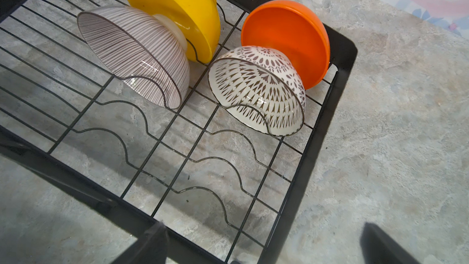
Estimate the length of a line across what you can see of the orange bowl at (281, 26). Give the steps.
Actual size ≈ 10.0 cm
Edge pixels: (253, 11), (328, 63)
Apparent size = √((328 - 253)² + (63 - 11)²) = 91 px
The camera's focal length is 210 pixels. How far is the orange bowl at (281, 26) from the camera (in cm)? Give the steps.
Depth = focal length × actual size / apparent size = 210 × 10.0 / 91 = 23.1 cm
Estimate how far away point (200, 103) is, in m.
0.280
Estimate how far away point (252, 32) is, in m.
0.252
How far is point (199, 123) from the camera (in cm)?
27.2
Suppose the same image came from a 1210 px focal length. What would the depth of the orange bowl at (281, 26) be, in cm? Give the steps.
Depth = focal length × actual size / apparent size = 1210 × 10.0 / 91 = 133.0 cm
